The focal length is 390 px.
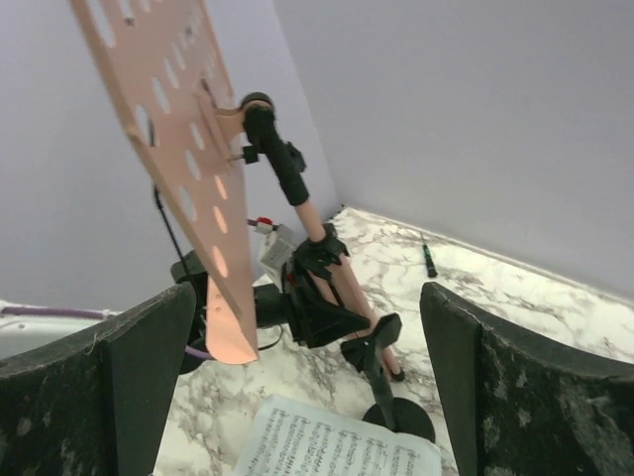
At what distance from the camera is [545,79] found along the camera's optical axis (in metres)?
0.537

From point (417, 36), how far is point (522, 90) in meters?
0.194

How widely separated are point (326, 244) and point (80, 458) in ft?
1.215

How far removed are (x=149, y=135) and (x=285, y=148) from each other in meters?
0.225

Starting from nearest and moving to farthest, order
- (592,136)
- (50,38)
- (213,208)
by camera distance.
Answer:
(213,208) < (592,136) < (50,38)

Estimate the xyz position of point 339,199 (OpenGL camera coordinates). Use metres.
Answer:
(0.055, 0.117, -1.109)

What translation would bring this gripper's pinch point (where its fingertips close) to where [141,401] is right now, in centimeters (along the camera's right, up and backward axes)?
(-4.3, -2.4, 4.4)

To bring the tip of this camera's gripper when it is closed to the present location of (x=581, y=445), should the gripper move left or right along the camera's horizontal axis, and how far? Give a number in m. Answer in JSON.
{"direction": "right", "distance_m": 0.046}

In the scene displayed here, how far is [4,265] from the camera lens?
2.069 ft

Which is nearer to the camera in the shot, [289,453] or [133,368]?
[133,368]

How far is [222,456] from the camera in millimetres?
623

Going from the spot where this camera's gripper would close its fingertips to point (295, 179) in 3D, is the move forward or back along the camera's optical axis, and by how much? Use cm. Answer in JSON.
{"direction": "forward", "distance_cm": 24.8}

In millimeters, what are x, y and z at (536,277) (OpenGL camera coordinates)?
(402, -67, -716)

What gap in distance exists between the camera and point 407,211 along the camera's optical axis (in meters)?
0.925

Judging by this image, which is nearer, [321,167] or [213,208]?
[213,208]

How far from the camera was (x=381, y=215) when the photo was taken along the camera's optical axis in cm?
99.6

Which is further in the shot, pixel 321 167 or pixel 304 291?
pixel 321 167

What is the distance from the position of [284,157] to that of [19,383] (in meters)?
0.337

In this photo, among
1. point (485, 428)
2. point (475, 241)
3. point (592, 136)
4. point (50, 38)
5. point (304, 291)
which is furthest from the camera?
point (475, 241)

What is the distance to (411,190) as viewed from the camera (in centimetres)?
87.1

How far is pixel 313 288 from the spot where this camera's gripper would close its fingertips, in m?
0.336

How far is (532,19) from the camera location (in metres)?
0.507

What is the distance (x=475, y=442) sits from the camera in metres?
0.096

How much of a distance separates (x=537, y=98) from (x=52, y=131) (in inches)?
29.60

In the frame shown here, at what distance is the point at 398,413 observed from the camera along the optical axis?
22.77 inches

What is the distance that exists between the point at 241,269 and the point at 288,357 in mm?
516

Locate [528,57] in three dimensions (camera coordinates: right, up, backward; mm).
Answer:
(291, 256, -535)
